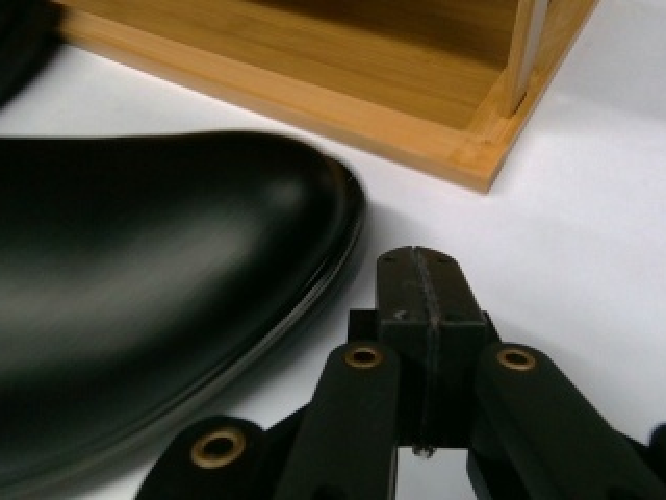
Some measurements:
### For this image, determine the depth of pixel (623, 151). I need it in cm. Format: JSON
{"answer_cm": 17.7}

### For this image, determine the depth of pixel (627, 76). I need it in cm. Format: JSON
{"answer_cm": 20.0}

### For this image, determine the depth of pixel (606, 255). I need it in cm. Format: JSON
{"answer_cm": 15.4}

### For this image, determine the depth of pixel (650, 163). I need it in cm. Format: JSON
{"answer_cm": 17.2}

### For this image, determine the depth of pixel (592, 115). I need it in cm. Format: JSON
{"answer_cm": 19.1}

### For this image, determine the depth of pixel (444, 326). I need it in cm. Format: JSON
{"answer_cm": 7.4}

